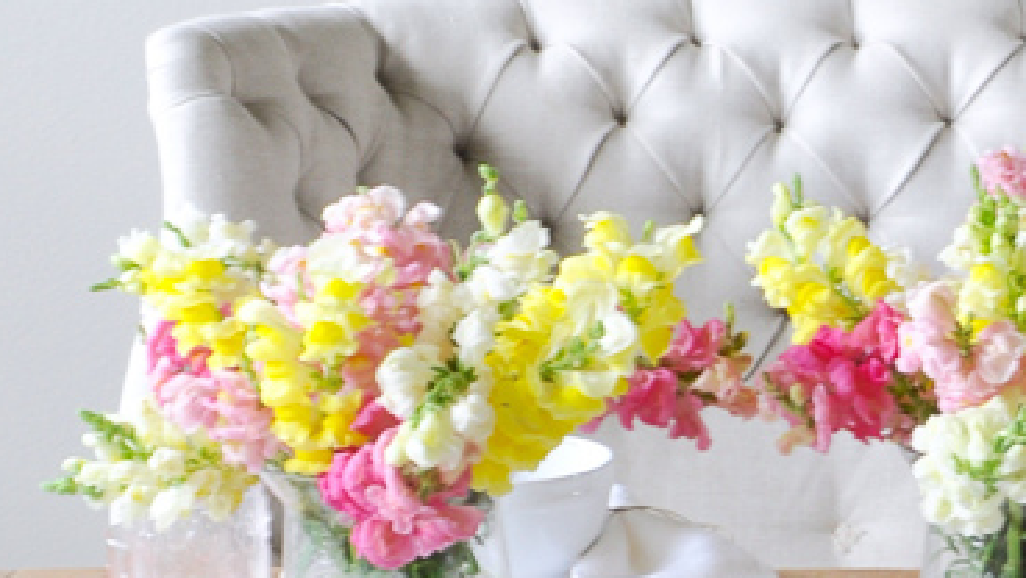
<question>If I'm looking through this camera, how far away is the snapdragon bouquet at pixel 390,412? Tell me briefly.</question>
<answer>Its depth is about 1.95 m.</answer>
